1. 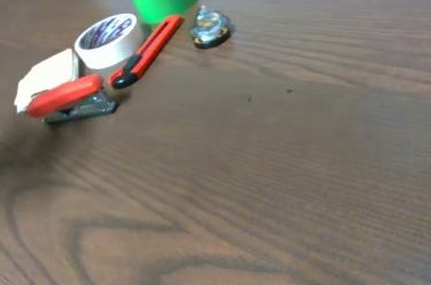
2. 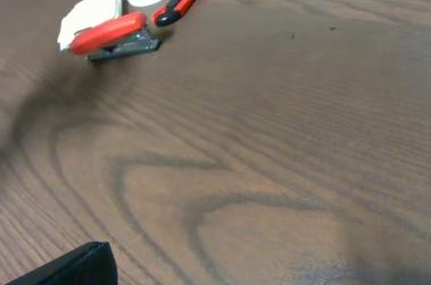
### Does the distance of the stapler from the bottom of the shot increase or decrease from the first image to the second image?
Increase.

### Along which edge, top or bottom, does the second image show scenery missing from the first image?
Bottom.

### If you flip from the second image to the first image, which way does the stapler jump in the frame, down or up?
Down.

